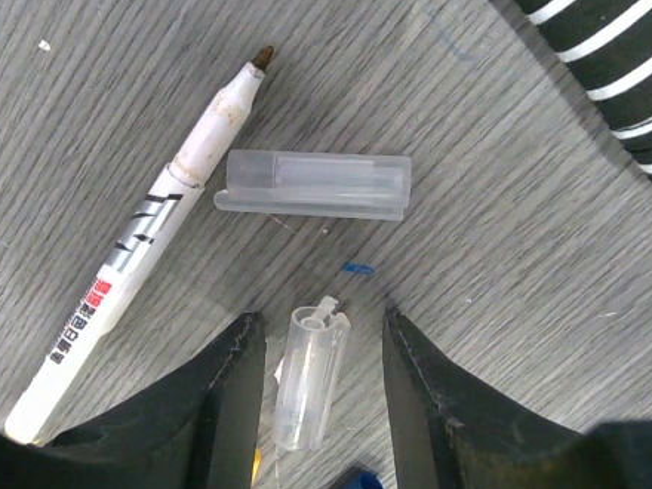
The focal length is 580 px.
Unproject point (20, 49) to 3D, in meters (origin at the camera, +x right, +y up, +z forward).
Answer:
(-0.066, 0.042, 0.126)

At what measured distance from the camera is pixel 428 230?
0.451 feet

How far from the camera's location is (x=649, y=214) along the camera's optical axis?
13.3 cm

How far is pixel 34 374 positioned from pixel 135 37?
9.8 cm

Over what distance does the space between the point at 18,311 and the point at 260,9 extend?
101 millimetres

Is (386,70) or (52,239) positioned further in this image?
(52,239)

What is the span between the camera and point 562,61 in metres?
0.113

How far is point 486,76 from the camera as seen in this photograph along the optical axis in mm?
122

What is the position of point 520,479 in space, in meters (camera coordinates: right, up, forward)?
(0.015, -0.018, 0.044)

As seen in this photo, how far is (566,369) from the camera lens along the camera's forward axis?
151 mm

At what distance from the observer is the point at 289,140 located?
13.0cm

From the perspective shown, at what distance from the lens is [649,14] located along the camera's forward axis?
3.96 inches

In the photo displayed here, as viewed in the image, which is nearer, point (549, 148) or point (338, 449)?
point (549, 148)

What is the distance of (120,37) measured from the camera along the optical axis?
0.123m

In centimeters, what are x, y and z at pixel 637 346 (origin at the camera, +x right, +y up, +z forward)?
(8.0, -2.6, 14.7)

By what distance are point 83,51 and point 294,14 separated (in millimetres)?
46

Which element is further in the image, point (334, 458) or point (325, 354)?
point (334, 458)

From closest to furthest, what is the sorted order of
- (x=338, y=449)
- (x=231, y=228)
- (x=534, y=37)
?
(x=534, y=37) < (x=231, y=228) < (x=338, y=449)

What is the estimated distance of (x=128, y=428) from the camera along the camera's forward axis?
0.077 meters

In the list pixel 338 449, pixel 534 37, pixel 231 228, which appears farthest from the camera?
pixel 338 449

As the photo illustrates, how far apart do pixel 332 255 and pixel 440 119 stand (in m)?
0.041
